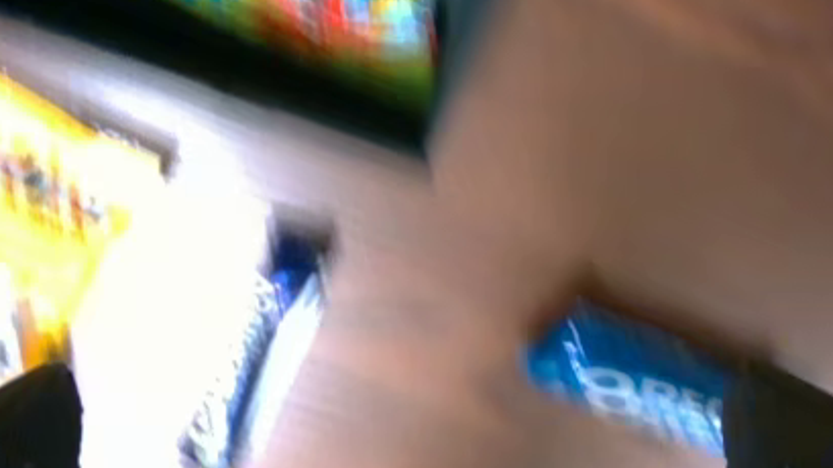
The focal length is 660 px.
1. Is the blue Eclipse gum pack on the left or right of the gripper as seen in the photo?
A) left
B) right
B)
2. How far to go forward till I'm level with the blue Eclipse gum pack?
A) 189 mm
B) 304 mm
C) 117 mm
A)
